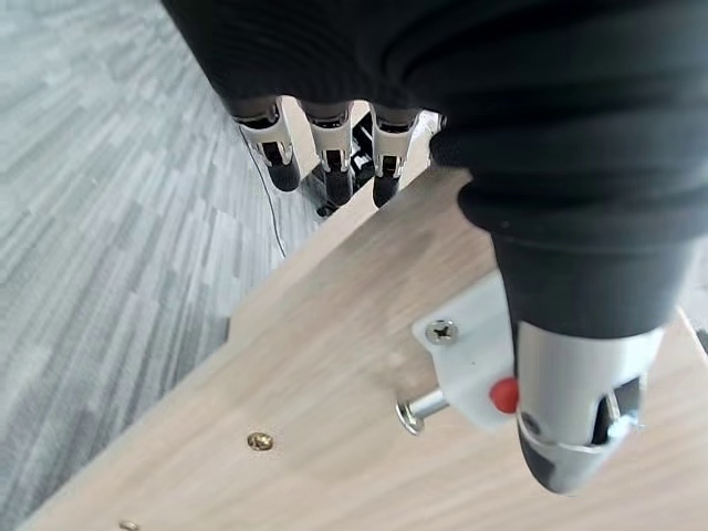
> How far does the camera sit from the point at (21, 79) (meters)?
1.008 m
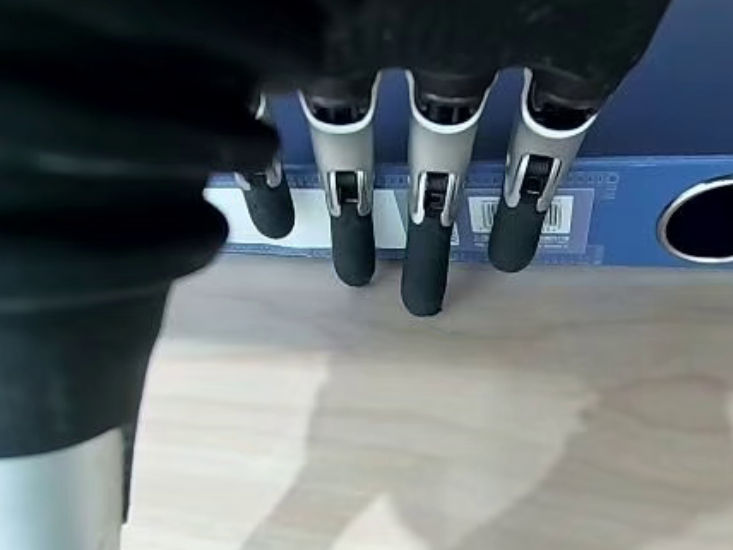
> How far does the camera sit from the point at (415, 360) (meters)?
0.163 m
